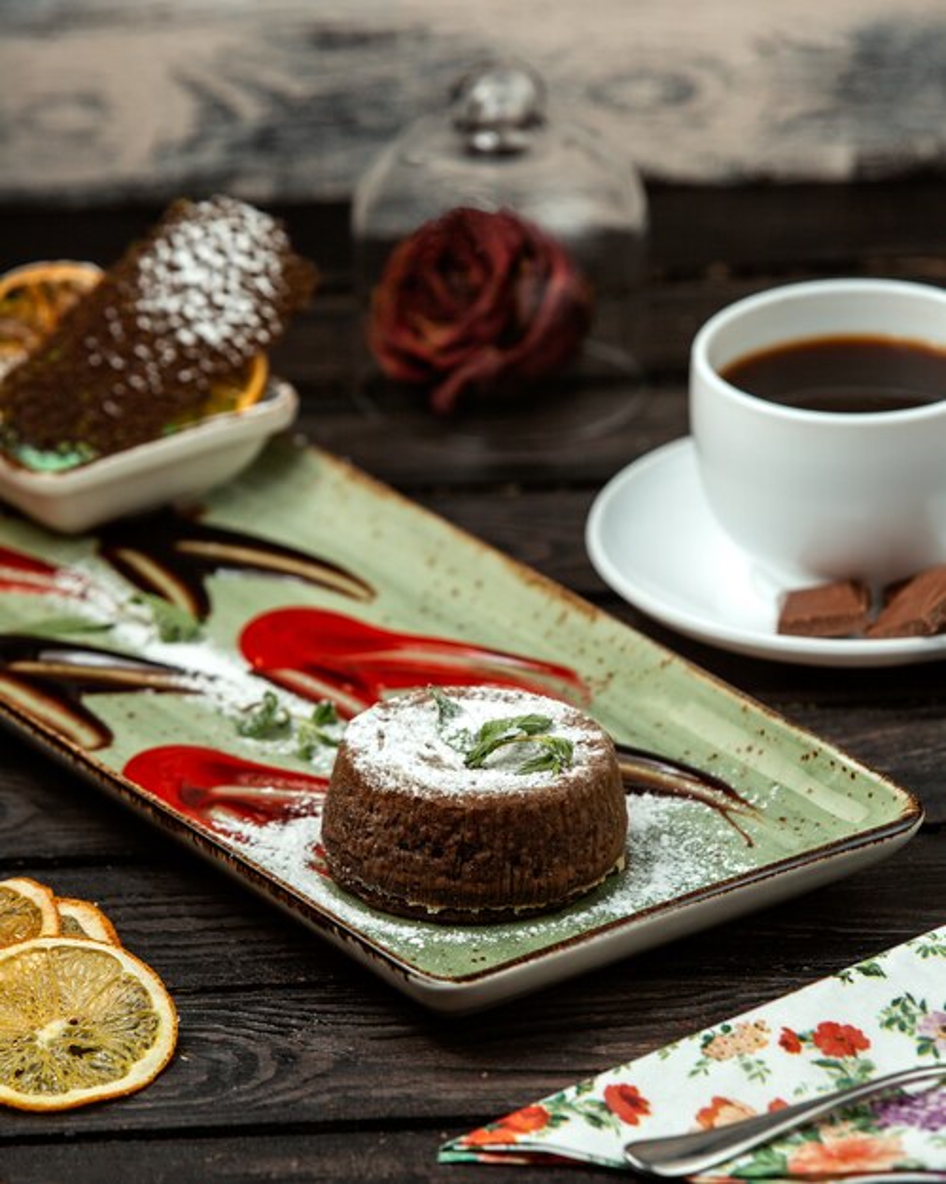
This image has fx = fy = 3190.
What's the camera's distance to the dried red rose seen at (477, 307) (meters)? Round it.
1.08 m.

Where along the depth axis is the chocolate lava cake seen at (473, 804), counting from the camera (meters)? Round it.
0.77 m.

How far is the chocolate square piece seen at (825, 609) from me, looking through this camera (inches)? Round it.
36 in.

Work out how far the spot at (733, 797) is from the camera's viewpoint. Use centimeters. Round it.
83 cm.

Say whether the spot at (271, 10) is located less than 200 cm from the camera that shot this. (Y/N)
Y.

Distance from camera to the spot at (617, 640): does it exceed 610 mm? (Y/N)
Y.

